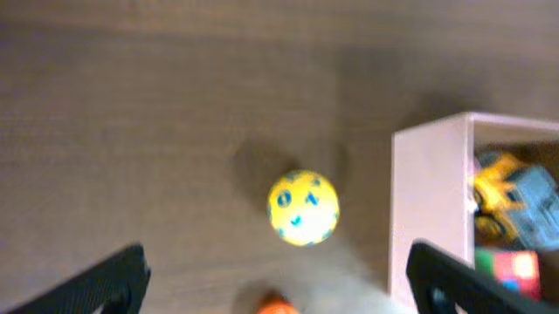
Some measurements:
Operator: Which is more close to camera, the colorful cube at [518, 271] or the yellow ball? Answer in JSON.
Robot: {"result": "yellow ball"}
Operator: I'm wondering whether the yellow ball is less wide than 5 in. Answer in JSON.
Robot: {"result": true}
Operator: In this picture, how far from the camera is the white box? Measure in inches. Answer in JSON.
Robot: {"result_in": 10.5}
